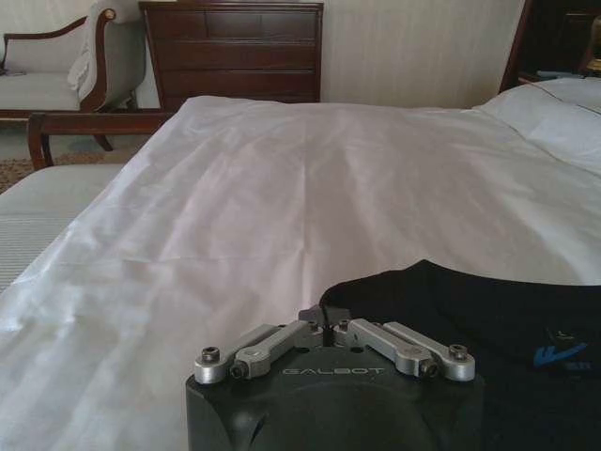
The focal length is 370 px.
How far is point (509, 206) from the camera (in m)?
0.66
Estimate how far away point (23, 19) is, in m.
2.67
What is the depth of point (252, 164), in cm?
77.8
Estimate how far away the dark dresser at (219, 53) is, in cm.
245.3
